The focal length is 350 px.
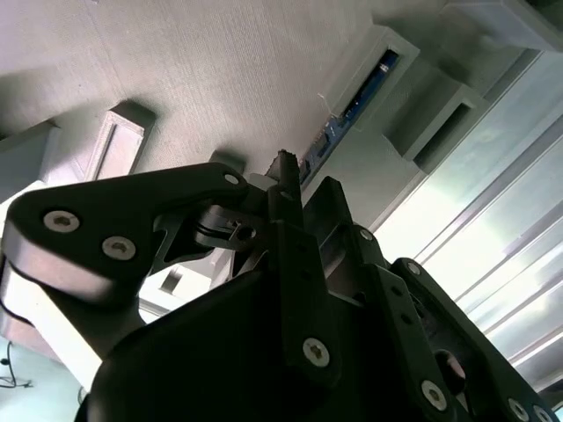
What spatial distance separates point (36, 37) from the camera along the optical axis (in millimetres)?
144

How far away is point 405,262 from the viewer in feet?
0.411

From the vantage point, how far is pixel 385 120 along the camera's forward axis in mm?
158

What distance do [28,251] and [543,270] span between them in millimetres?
250

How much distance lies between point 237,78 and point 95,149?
0.235ft

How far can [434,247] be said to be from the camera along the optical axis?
0.199 m

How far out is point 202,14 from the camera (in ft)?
0.454

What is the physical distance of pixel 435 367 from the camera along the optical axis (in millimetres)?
76

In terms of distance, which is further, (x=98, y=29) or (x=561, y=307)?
(x=561, y=307)

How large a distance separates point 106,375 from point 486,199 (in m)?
0.190

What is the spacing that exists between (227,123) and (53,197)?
0.314 feet

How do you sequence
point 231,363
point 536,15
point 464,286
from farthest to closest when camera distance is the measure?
1. point 464,286
2. point 536,15
3. point 231,363

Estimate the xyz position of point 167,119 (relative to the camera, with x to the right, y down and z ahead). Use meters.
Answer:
(-0.052, -0.041, 0.161)

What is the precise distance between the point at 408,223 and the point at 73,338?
6.64 inches

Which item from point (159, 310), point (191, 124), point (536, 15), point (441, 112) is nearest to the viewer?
point (536, 15)

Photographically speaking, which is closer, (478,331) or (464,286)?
(478,331)

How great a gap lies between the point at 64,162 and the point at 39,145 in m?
0.016

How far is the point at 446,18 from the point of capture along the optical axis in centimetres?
13.7

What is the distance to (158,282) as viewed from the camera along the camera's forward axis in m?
0.222

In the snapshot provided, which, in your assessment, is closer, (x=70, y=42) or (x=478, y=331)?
(x=478, y=331)

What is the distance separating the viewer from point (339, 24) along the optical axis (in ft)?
0.456

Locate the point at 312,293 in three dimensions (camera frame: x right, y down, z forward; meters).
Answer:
(0.008, 0.020, 0.081)

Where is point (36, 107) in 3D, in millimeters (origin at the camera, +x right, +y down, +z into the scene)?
(-113, -47, 160)
